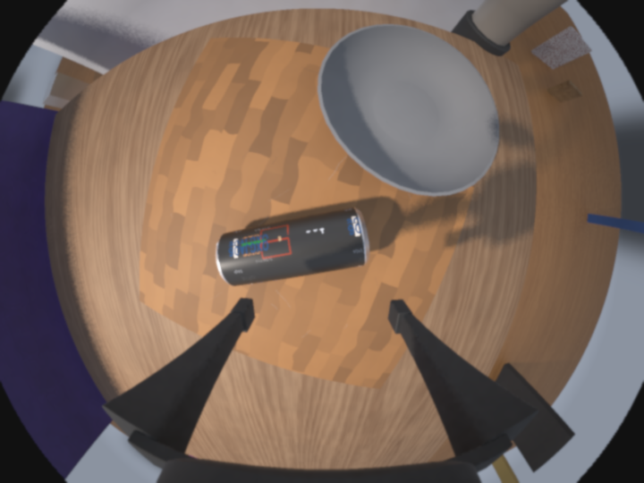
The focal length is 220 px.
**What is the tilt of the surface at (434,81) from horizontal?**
27 degrees

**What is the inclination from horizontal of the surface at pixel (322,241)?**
12 degrees

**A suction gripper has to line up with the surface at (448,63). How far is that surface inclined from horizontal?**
51 degrees

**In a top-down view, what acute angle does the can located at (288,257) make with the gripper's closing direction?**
11 degrees

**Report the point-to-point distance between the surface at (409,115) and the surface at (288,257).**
19 cm

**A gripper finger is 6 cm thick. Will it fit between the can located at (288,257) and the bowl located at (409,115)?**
no

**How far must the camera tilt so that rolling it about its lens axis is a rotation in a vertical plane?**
80 degrees

